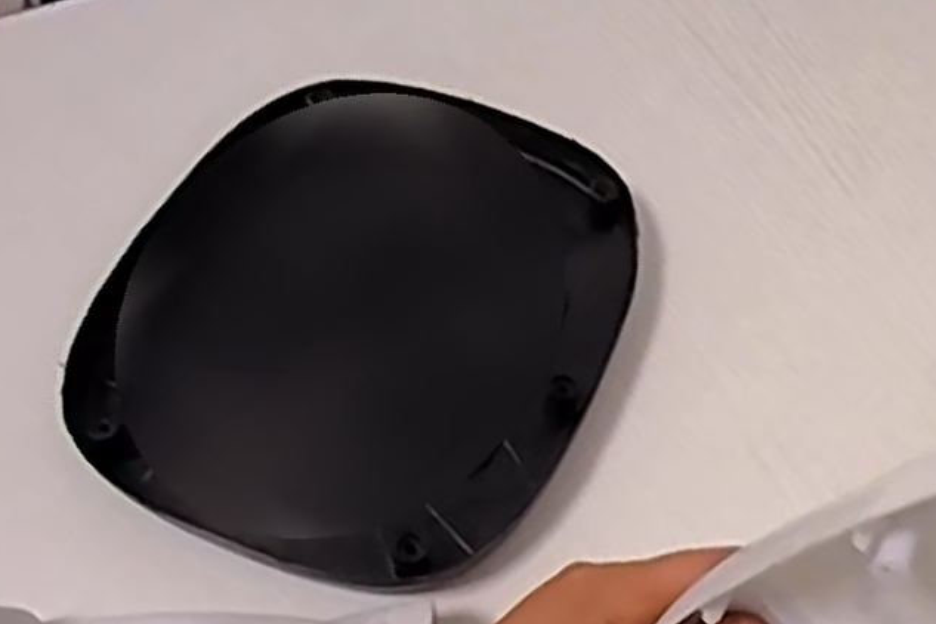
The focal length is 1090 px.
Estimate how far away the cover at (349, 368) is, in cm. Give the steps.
Endpoints: (469, 100), (241, 553)
True span ≈ 19.9 cm
Apparent span = √((469 - 241)² + (553 - 100)²) = 507 px
Depth = focal length · true span / apparent span = 1090 · 19.9 / 507 = 42.8 cm
